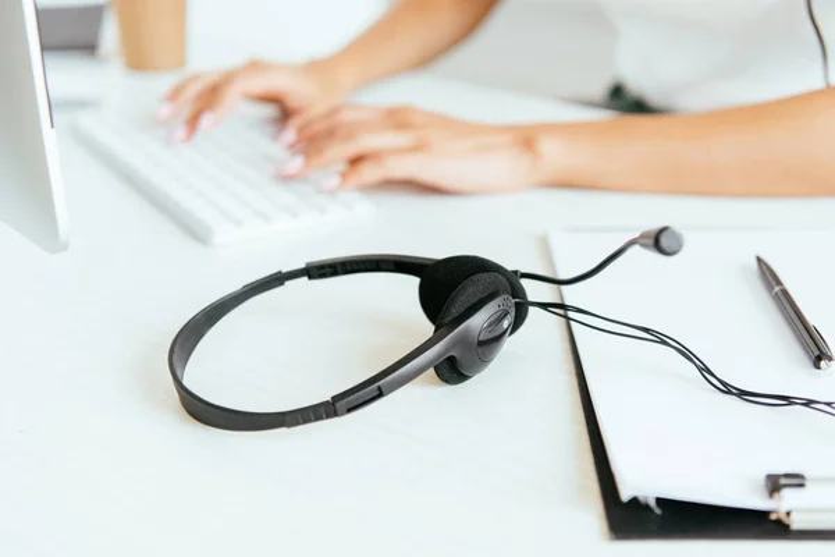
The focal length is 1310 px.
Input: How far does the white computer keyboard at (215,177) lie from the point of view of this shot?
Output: approx. 849 millimeters
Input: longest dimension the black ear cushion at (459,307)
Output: approx. 56 millimeters
